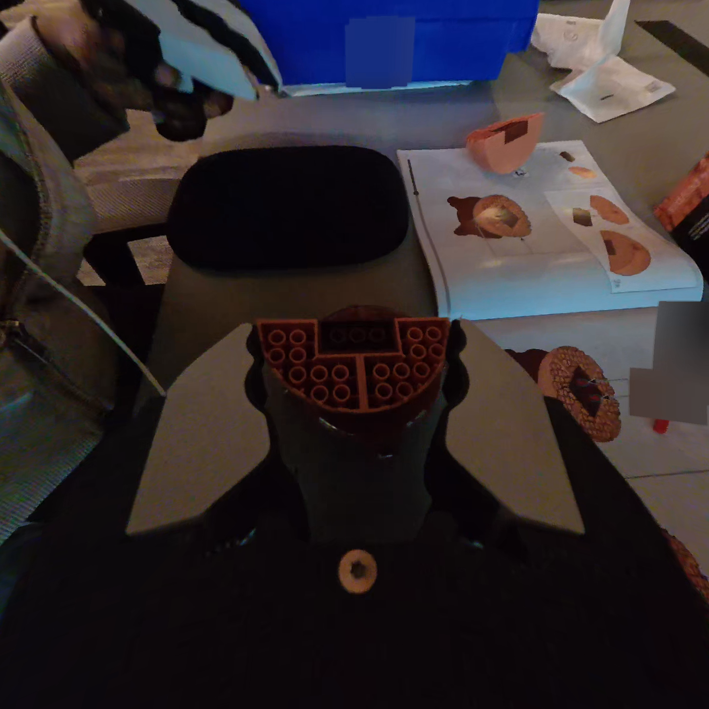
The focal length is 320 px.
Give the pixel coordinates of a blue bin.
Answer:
(383, 24)

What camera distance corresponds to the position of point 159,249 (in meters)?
1.211

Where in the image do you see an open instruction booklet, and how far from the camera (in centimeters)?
(538, 271), 21.6 centimeters

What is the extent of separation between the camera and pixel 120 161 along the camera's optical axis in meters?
1.475

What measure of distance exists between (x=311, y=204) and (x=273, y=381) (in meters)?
0.144

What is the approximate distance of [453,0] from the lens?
28.9cm

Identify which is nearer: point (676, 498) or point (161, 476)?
point (161, 476)

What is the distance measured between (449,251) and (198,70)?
192 millimetres

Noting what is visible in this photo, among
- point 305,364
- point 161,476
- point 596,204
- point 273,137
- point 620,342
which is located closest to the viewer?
point 161,476

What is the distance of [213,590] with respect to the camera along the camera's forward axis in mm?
48

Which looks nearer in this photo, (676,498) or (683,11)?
(676,498)

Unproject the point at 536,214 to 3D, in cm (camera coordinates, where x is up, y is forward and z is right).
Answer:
(11.3, 25.5, 14.7)

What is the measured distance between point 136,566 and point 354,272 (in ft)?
0.673

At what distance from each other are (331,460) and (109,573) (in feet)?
0.403

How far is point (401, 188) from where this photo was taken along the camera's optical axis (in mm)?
258

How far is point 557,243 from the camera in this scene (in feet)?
0.761

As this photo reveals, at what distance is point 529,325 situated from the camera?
0.206 metres

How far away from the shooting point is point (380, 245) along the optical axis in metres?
0.235

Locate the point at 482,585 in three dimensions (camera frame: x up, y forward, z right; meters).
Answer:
(-0.034, 0.048, 0.019)
